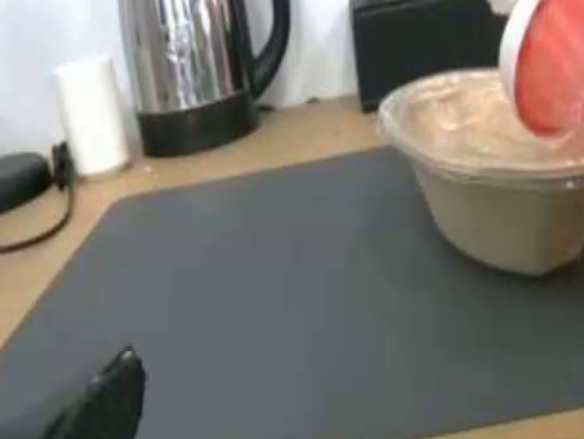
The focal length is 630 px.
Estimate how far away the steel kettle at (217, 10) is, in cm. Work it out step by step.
Physical size ≈ 19.9 cm
Endpoints: (121, 20), (289, 3)
Size in the image = √((289 − 121)² + (20 − 3)²) = 169 px
Depth = focal length × physical size ÷ size in the image = 630 × 19.9 ÷ 169 = 74.2 cm
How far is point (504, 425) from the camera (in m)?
0.265
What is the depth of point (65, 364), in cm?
36.3
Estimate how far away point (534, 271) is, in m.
0.365
